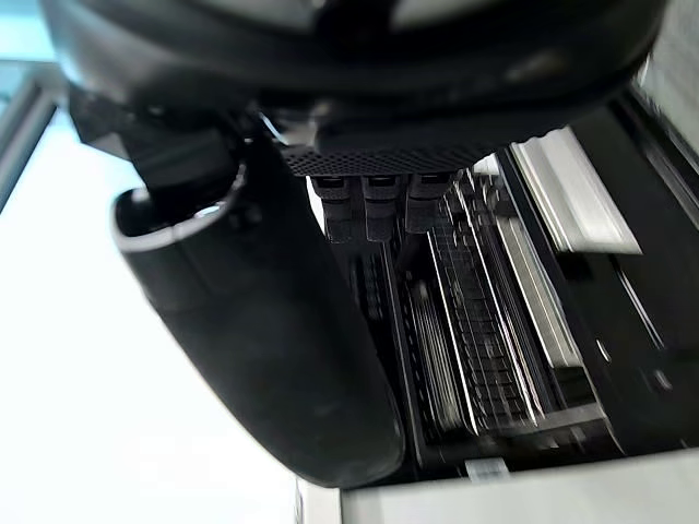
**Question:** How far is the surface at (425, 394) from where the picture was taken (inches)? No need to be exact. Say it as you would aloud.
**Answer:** Nineteen inches.

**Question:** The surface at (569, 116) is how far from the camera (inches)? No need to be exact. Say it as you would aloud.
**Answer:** Two inches.

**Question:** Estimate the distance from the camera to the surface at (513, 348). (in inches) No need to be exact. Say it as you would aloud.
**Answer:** Twenty-one inches.

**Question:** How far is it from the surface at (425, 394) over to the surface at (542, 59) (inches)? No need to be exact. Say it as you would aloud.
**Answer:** Twenty inches.

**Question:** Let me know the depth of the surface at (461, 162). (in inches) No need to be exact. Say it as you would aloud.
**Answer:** Three inches.

